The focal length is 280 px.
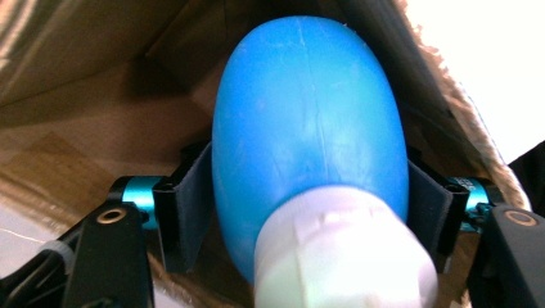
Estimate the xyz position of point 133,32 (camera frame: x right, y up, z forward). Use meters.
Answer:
(-0.068, 0.059, 0.134)

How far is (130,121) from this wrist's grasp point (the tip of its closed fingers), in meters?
0.077

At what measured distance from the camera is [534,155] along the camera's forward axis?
374mm

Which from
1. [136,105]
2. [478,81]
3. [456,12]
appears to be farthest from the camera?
[478,81]

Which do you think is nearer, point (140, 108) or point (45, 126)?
point (45, 126)

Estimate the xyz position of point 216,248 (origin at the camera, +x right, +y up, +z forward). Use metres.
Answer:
(-0.022, -0.037, 0.108)

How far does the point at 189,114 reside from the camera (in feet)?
0.618

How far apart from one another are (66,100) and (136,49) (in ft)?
0.266

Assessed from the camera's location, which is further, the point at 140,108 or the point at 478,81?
the point at 478,81

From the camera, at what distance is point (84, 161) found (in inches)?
3.47

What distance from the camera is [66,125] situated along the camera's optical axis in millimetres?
93

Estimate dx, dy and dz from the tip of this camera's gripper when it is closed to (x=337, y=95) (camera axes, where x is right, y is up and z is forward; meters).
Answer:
(0.005, 0.021, -0.049)

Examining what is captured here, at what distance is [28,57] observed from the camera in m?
0.064

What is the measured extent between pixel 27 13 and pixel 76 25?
0.081ft

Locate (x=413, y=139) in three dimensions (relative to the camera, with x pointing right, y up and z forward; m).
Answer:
(0.050, 0.005, 0.100)

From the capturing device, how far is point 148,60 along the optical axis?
0.198m

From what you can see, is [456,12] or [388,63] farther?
[456,12]

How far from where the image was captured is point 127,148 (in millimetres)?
111

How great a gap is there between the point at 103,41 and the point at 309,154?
0.310 ft

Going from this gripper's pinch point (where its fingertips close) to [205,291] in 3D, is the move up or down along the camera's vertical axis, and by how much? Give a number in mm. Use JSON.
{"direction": "down", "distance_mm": 39}

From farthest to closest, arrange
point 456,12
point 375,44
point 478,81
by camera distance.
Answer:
point 478,81 → point 456,12 → point 375,44

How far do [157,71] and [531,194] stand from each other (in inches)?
19.17

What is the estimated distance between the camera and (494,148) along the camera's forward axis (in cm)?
7.1

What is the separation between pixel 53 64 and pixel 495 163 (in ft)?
0.414

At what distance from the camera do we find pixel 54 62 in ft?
0.262

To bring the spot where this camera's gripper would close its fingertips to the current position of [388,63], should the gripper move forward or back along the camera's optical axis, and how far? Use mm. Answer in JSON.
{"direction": "back", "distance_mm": 39}

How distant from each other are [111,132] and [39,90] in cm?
2.7
